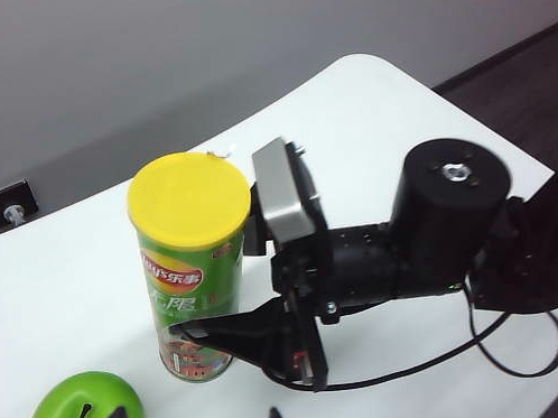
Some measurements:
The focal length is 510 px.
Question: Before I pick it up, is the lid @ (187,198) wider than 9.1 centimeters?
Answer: nope

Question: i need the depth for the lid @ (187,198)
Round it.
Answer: It's 0.30 meters away.

